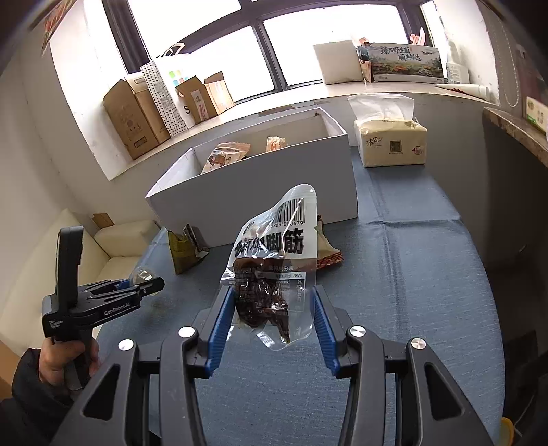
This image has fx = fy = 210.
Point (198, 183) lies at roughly 0.25 m from the camera.
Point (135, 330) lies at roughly 0.25 m from the camera.
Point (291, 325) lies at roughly 0.10 m from the camera.
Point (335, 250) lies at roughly 0.23 m from the camera.
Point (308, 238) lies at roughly 0.11 m from the camera.
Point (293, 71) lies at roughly 0.77 m from the camera.
